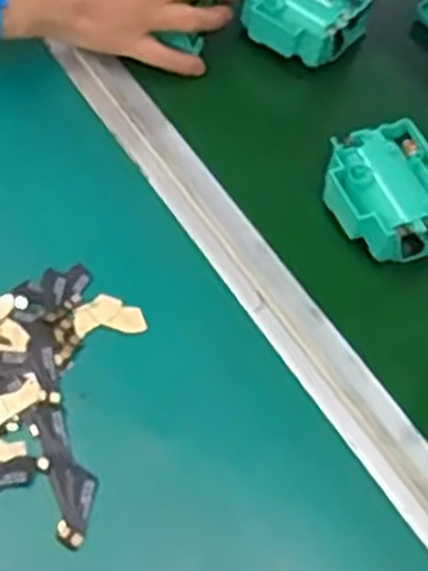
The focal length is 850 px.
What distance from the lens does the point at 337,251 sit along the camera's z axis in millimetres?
496

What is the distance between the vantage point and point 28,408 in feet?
1.368

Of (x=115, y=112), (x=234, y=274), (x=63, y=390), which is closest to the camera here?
(x=63, y=390)

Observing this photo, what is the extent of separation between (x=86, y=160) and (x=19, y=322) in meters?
0.122

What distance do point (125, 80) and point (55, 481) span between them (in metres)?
0.271

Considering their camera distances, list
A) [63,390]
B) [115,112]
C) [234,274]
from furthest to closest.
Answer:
[115,112] → [234,274] → [63,390]

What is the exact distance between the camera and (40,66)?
55.0 centimetres

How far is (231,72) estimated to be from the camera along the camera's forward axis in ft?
1.871

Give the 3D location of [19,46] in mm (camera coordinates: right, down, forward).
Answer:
(-130, -160, 556)

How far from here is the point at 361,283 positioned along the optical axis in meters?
0.491

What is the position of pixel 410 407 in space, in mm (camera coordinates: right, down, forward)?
(103, 64, 461)

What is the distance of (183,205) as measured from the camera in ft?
1.631

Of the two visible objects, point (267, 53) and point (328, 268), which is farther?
point (267, 53)

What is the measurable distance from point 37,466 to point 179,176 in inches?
7.69

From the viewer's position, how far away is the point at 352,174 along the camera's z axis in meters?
0.492

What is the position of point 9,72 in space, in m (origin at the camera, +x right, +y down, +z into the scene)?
(-0.135, -0.141, 0.548)

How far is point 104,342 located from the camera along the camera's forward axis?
44.4 centimetres

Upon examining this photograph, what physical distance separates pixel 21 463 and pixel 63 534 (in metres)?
0.039

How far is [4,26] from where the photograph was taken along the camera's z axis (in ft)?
1.646

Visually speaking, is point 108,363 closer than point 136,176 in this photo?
Yes

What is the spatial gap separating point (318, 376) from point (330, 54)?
0.785ft

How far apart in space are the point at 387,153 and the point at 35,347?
0.759 feet

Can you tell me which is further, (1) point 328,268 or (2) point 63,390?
(1) point 328,268
